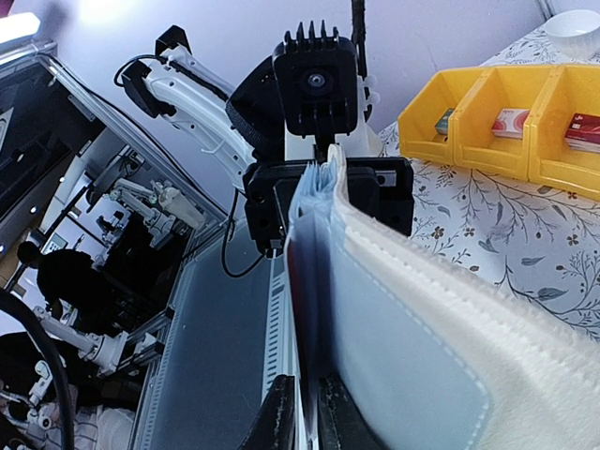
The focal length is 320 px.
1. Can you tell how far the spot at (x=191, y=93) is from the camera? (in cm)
31.5
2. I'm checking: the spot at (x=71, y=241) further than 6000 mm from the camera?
no
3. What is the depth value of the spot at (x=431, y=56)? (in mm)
619
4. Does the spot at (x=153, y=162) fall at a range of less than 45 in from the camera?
yes
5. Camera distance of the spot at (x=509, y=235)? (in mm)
313
